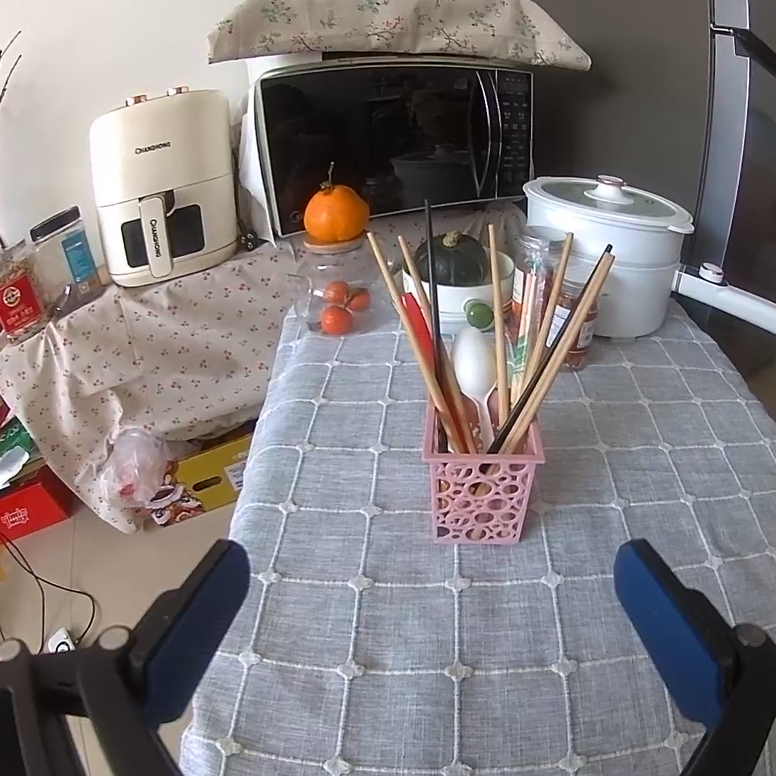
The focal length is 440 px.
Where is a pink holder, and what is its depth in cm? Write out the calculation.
Location: (486, 484)
Edges: (430, 475), (531, 490)
Size in the image = √((531 − 430)² + (490 − 475)²) = 102 px
Physical size ≈ 7.0 cm
Distance = focal length × physical size ÷ size in the image = 440 × 7.0 ÷ 102 = 30.2 cm
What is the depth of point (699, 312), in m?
0.648
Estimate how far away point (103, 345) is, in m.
0.513
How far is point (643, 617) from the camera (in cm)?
8.6
